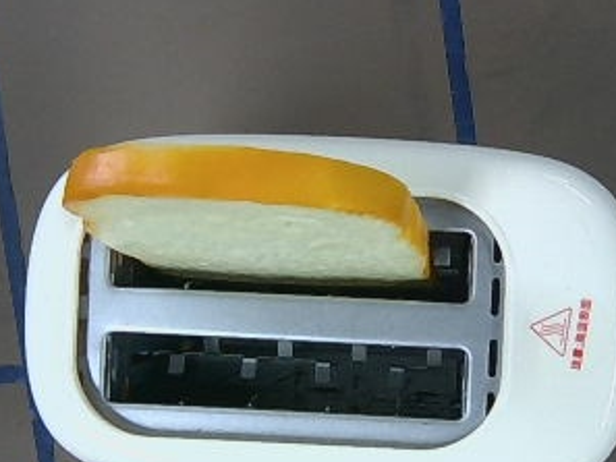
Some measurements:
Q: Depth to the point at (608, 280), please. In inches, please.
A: Estimated at 12.9 inches.
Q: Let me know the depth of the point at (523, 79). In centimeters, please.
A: Close to 49.0 centimeters.
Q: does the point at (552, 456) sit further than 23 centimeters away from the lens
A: Yes.
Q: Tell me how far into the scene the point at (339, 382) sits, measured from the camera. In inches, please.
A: 14.7 inches, roughly.
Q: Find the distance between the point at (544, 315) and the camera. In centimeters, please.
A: Estimated at 33.0 centimeters.
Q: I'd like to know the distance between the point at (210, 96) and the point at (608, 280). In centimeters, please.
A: approx 25.7 centimeters
